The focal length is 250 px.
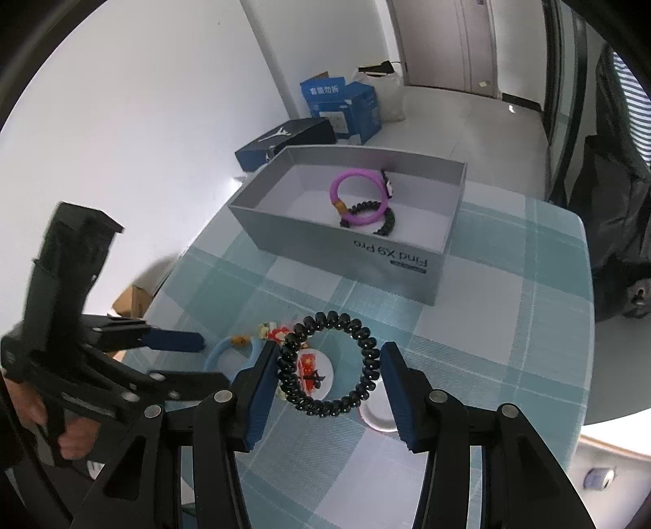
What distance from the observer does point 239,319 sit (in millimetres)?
211

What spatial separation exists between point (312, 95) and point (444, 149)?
0.689 m

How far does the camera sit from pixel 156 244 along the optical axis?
2.556 feet

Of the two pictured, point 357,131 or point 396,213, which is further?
point 357,131

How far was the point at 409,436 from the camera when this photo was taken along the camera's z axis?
0.211 feet

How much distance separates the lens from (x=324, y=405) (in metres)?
0.111

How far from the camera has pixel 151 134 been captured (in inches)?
23.01

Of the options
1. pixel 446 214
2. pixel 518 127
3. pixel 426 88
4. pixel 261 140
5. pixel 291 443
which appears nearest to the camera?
pixel 291 443

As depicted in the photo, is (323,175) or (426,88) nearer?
(323,175)

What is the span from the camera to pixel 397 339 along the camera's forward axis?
16.7 cm

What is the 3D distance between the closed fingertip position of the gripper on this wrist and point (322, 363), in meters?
0.042

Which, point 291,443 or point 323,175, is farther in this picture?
point 323,175

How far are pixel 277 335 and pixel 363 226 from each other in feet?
0.403

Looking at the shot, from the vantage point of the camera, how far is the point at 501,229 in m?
0.186

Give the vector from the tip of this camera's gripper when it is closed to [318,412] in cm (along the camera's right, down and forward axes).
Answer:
(-0.7, 2.7, -1.9)

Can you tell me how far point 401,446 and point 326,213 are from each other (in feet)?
0.707

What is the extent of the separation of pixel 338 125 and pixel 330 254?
117.7 centimetres

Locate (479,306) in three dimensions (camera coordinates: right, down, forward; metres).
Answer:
(0.108, 0.018, 0.160)

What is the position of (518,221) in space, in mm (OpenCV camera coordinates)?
(176, -57, 185)

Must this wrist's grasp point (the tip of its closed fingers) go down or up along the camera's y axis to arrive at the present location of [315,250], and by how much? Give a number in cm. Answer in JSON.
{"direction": "up", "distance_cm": 6.1}

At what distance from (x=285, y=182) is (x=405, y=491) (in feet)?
0.950

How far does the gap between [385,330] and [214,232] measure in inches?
9.56

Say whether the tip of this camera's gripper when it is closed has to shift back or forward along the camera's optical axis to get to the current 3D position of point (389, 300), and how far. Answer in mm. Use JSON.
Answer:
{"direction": "forward", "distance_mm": 55}

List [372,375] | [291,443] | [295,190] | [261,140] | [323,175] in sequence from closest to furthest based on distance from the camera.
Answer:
[372,375] → [291,443] → [323,175] → [295,190] → [261,140]

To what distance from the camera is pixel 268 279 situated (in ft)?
0.742

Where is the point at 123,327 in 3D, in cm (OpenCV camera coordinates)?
(-16.5, 3.6, 14.6)

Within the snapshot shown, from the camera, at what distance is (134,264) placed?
0.723m
